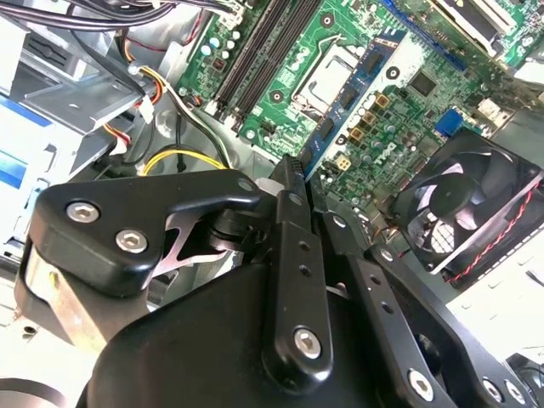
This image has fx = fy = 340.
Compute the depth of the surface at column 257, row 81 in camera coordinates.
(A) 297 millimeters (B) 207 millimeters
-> A
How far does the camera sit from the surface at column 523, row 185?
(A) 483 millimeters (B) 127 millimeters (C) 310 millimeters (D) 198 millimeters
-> D
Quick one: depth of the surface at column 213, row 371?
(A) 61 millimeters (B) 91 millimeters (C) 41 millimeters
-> A
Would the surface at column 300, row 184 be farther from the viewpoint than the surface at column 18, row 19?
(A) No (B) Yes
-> A
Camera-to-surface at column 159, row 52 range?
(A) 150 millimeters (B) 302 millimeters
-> B
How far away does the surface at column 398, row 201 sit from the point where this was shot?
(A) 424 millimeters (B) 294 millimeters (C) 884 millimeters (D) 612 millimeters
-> B
